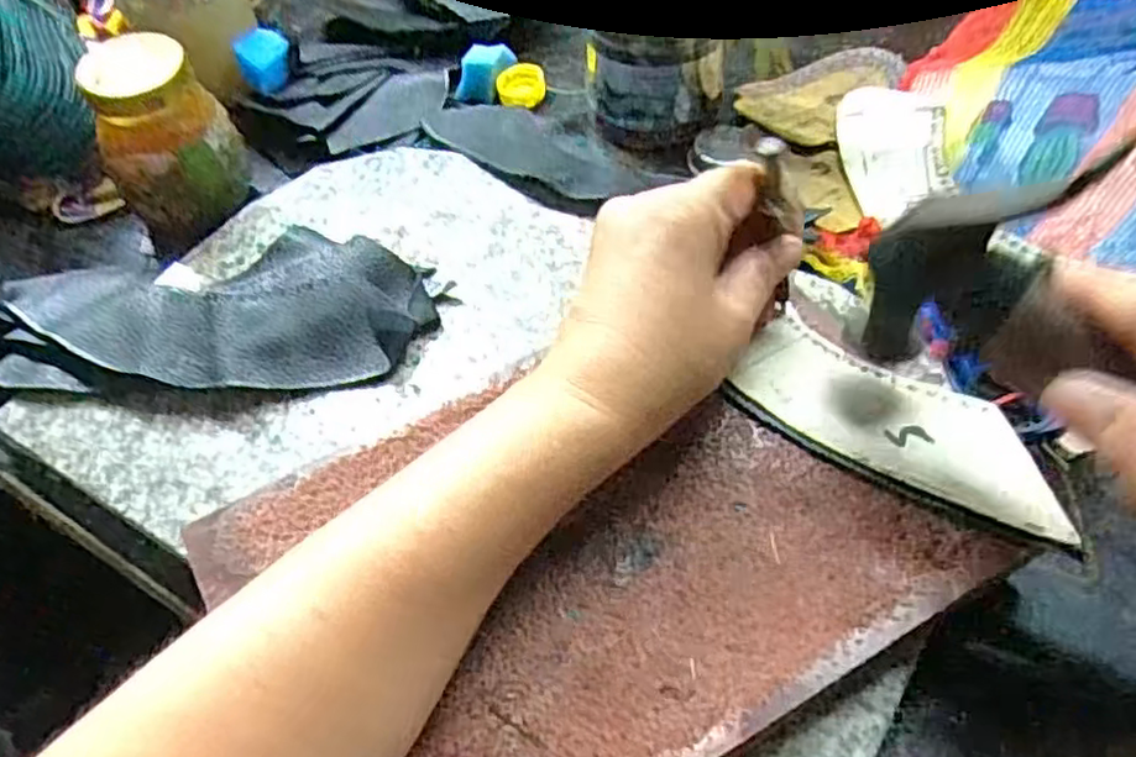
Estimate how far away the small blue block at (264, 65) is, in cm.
52.8
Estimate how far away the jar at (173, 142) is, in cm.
45.2
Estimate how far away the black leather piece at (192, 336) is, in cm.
40.2
